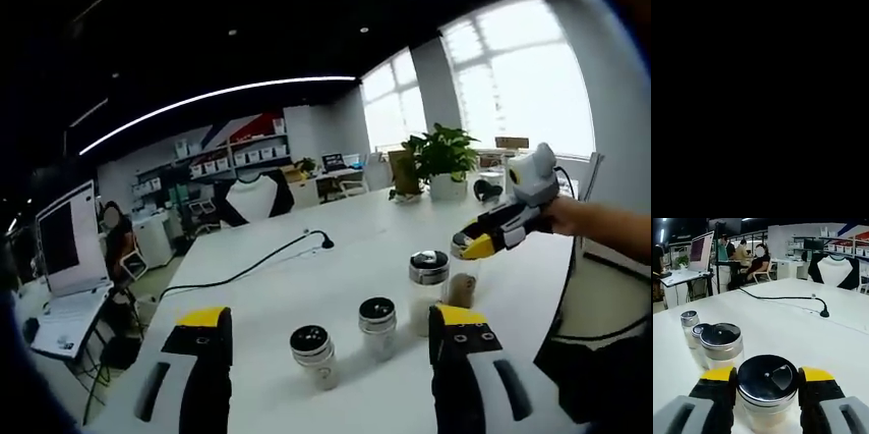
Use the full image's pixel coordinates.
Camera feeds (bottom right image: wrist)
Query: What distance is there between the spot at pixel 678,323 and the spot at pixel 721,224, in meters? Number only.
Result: 1.870
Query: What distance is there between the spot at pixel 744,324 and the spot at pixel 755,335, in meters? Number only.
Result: 0.071
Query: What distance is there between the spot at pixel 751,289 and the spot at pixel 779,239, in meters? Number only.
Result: 5.326
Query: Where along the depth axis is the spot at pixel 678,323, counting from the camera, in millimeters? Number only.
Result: 423
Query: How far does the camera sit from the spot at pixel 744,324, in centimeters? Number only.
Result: 42.9
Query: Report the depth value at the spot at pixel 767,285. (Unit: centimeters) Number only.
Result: 88.9
